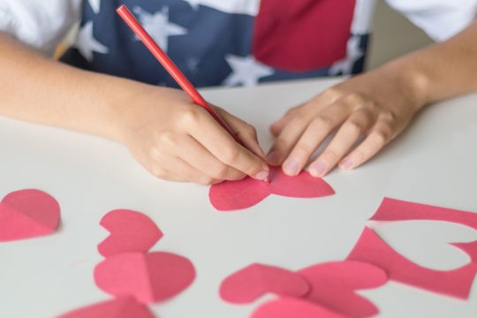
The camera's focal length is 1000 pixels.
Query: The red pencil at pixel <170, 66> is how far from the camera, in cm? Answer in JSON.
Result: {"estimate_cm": 69.3}
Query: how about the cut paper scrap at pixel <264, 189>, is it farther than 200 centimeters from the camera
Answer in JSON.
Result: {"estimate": false}
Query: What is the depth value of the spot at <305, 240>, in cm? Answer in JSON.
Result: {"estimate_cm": 64.4}
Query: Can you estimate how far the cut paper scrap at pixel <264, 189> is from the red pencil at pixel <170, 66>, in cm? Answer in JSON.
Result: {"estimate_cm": 10.8}
